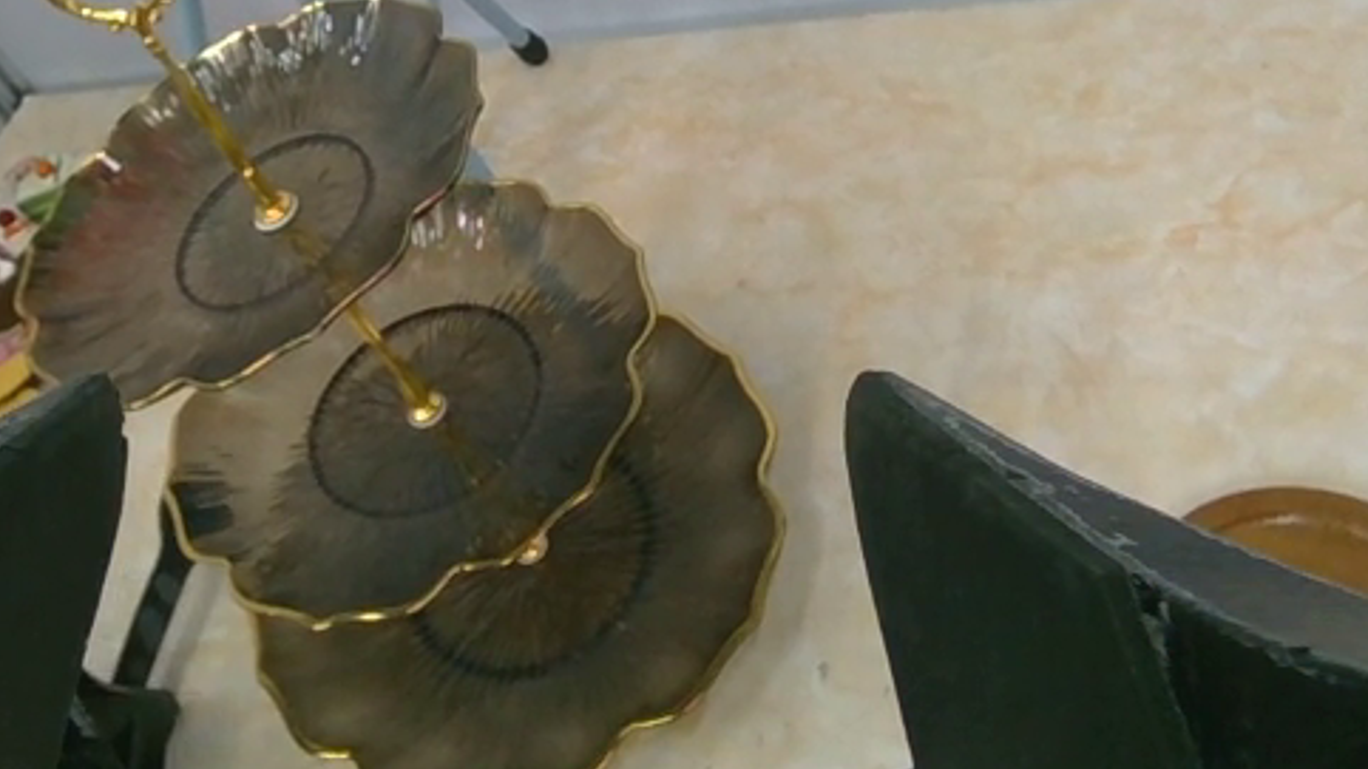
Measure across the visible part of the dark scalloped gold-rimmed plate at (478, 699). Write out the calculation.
True size ≈ 21.7 cm
Edges: (353, 756), (774, 438)
Size in the image = √((774 - 353)² + (756 - 438)²) = 528 px
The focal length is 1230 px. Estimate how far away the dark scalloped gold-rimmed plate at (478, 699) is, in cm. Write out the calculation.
Depth = focal length × true size / size in the image = 1230 × 21.7 / 528 = 50.6 cm
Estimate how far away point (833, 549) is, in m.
0.516
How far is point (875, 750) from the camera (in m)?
0.459
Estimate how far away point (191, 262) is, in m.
0.410
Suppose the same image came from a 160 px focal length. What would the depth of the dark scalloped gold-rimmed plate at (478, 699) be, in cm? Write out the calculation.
Depth = focal length × true size / size in the image = 160 × 21.7 / 528 = 6.6 cm
